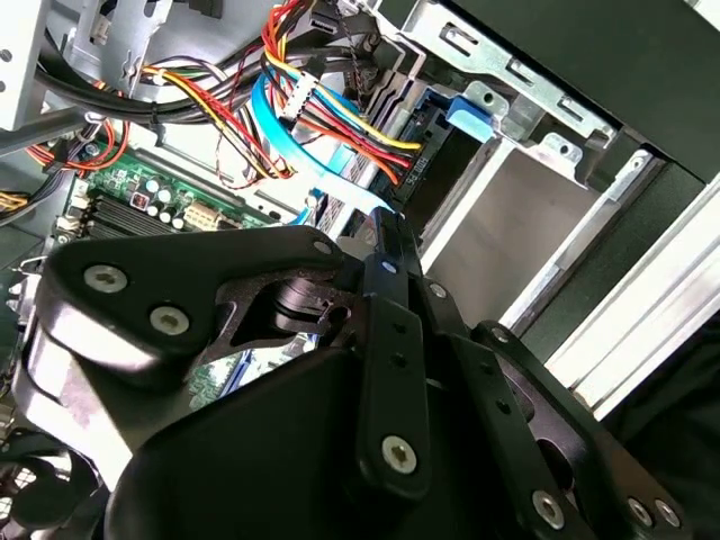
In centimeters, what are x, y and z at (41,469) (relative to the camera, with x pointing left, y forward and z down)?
(23.1, 32.0, 14.7)

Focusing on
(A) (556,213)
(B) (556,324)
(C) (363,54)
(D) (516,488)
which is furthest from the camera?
(C) (363,54)

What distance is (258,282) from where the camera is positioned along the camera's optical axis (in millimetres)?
95

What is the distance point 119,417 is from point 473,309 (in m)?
0.217

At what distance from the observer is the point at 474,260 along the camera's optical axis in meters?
0.283

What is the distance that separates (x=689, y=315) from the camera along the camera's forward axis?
0.403 meters

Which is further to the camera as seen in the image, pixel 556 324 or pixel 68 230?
pixel 68 230

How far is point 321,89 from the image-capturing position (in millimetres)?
146

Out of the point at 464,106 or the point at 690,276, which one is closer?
the point at 464,106

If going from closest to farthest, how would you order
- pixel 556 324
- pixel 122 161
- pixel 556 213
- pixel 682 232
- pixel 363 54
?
pixel 556 324, pixel 556 213, pixel 363 54, pixel 122 161, pixel 682 232

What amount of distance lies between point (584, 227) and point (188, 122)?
21.9 centimetres

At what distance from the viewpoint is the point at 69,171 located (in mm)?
302

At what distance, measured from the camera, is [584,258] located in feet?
0.565

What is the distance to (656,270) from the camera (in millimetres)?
380

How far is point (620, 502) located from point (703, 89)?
0.138 m

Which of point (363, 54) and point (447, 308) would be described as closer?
point (447, 308)

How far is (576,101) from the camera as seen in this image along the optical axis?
0.149 metres

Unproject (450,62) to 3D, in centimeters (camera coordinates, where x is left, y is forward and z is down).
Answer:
(-3.0, 14.2, -6.6)

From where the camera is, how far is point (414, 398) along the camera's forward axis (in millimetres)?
77

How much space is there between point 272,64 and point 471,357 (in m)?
0.119

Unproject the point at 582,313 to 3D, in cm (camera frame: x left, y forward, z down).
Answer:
(-9.1, 18.1, 1.9)

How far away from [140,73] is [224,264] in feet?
0.656

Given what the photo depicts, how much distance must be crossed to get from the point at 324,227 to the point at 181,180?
14.2cm
